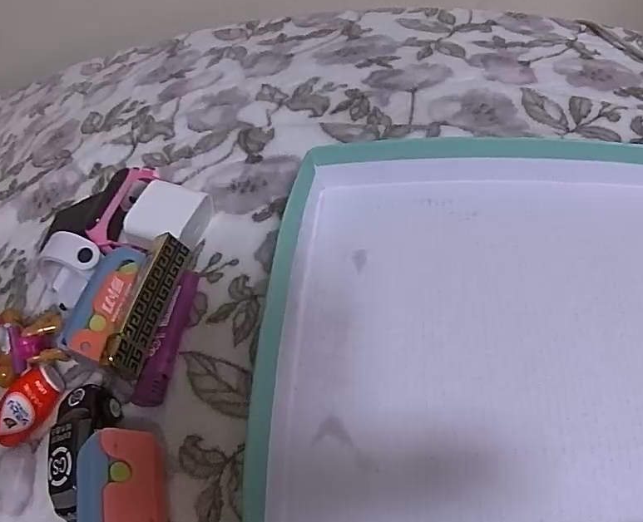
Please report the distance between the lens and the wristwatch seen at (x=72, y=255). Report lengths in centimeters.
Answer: 27.6
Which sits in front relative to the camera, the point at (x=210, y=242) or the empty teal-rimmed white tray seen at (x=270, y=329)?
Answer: empty teal-rimmed white tray seen at (x=270, y=329)
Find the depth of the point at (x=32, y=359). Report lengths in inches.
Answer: 10.1
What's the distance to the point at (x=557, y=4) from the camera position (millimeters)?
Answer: 453
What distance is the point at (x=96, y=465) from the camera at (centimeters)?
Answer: 19.7
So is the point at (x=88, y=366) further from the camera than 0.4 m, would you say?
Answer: No.
